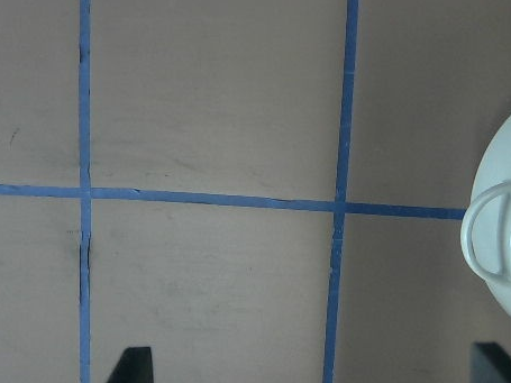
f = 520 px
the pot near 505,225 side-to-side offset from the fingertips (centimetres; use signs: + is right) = 15
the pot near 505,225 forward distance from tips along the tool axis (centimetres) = 19
